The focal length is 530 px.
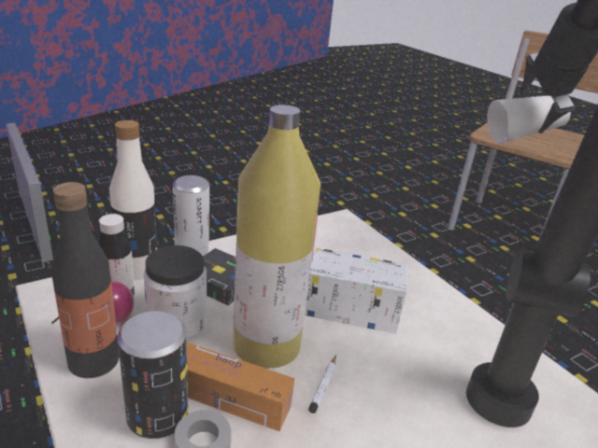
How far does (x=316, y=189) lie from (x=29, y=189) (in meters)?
1.615

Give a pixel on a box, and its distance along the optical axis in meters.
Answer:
(238, 387), 0.554 meters

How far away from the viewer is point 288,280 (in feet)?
1.907

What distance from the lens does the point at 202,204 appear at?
765 mm

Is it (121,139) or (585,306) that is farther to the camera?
(585,306)

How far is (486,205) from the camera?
2774 millimetres

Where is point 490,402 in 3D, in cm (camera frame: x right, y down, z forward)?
(20.9, 19.7, 59.3)

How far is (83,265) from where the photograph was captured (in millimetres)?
531

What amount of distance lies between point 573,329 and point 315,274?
5.267 feet

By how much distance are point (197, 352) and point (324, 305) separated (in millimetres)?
200

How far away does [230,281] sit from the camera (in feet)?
2.438

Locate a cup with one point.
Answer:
(519, 118)

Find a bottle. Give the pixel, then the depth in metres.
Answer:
[82, 288], 0.537 metres

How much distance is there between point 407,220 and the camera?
255.7cm

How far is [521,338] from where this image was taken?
0.559 meters

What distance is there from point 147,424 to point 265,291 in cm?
18.2

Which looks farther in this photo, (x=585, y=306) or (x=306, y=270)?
(x=585, y=306)

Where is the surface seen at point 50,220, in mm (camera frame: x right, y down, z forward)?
(-1093, -14, 2261)

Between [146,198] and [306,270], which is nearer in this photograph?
[306,270]

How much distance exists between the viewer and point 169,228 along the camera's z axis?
229.8cm
